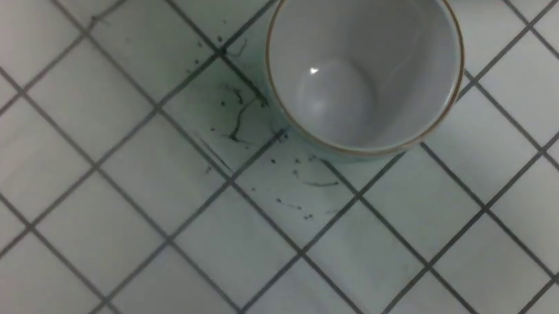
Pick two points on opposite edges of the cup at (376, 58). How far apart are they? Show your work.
Actual span ≈ 7.3 cm
Endpoints: (265, 58), (463, 58)
Span in pixels = 463 - 265 = 198 px
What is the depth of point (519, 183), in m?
0.305
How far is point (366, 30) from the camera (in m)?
0.267
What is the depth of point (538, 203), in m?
0.306
